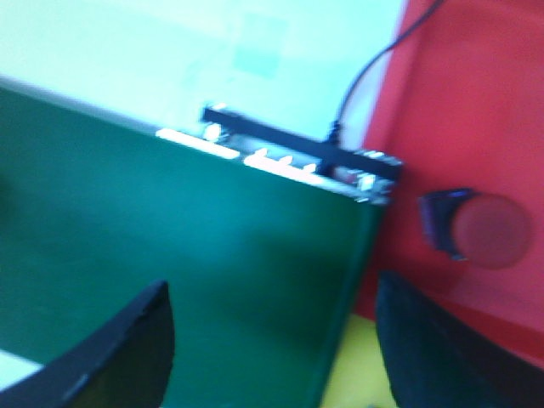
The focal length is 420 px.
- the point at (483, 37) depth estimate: 10.9 in
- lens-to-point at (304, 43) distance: 11.3 in
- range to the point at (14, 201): 9.2 in
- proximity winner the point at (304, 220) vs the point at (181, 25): the point at (304, 220)
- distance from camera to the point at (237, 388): 9.1 in
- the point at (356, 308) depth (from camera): 10.4 in
